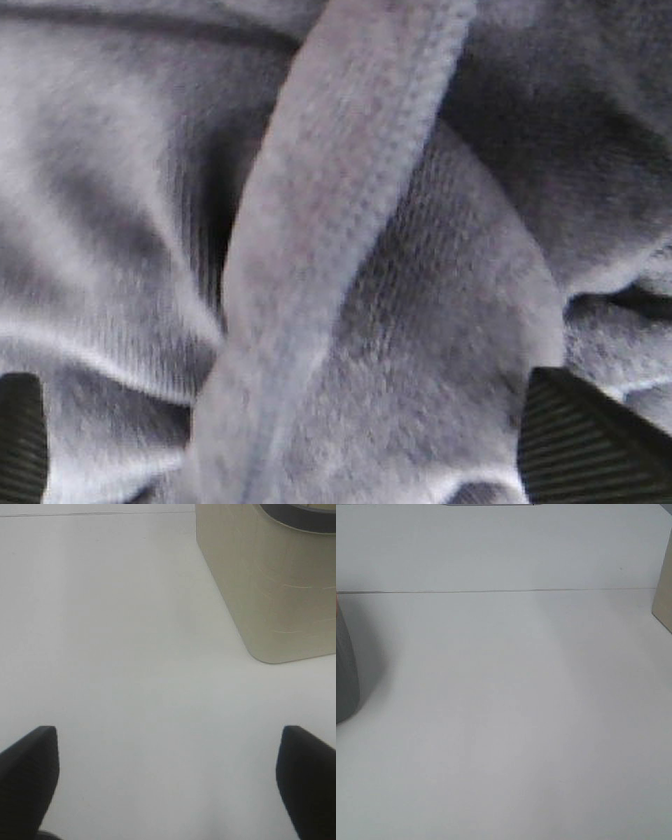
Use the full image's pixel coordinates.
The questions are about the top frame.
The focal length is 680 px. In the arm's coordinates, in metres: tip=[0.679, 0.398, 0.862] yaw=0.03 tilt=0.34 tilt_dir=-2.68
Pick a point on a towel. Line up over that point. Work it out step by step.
Towel: pixel (424, 356)
Where the gripper would land: (281, 420)
Offset right in the picture ≈ 0.022 m
Offset up in the picture ≈ 0.001 m
Picture right, in the arm's axes = (cos(yaw), sin(yaw)) = (cos(0.03), sin(0.03)) = (1.000, 0.030)
Picture up, in the arm's axes = (-sin(yaw), cos(yaw)) = (-0.030, 1.000)
Move = offset right * picture right + offset up * picture up = 0.022 * (1.000, 0.030) + 0.001 * (-0.030, 1.000) = (0.022, 0.002) m
New position = tip + move = (0.679, 0.398) + (0.022, 0.002) = (0.701, 0.400) m
Length of the move = sqrt(0.022^2 + 0.002^2) = 0.022 m
Lined up already (within 0.02 m)? 0.022 >= 0.02, so no
